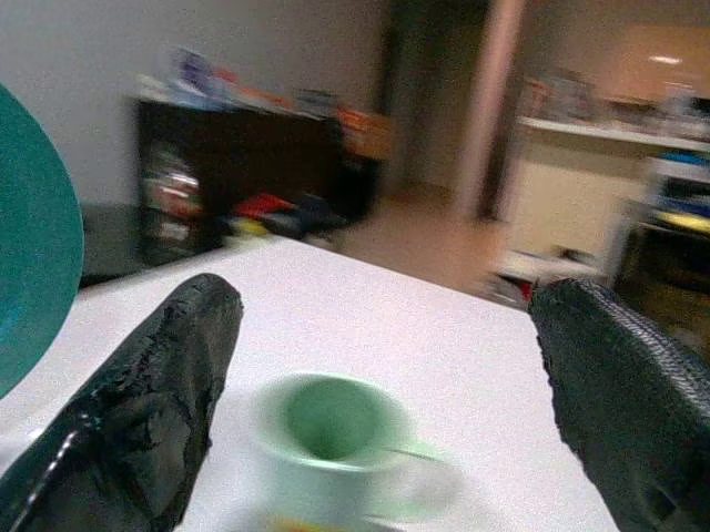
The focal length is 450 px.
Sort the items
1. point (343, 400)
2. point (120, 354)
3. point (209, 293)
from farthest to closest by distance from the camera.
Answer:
point (343, 400) → point (209, 293) → point (120, 354)

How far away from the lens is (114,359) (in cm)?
6.4

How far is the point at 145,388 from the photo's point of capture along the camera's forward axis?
0.062 m

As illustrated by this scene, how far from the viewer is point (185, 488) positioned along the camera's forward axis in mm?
70

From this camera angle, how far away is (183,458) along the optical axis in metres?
0.068

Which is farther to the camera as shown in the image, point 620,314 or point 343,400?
point 343,400

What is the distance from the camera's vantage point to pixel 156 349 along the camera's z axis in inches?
2.58

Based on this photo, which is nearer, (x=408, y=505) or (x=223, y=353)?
(x=223, y=353)

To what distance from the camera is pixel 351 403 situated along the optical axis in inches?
11.70

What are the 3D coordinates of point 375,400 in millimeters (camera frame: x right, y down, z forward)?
(13, 90, 292)

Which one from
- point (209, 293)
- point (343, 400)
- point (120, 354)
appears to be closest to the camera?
point (120, 354)

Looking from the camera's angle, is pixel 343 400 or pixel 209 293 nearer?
pixel 209 293

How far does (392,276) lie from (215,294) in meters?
0.727

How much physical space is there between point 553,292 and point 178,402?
0.236 feet

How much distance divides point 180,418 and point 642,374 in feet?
0.226

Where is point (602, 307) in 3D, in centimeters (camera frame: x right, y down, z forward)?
(4.3, 0.8, 7.8)

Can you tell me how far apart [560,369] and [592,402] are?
0.41 inches

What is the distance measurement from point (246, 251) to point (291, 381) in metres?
0.564

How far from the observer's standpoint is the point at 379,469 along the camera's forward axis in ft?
0.816

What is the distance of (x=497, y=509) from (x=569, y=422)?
0.292m

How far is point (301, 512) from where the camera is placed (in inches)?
9.62

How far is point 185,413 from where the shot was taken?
6.9 centimetres

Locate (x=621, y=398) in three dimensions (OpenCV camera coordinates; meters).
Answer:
(0.041, 0.021, 0.070)
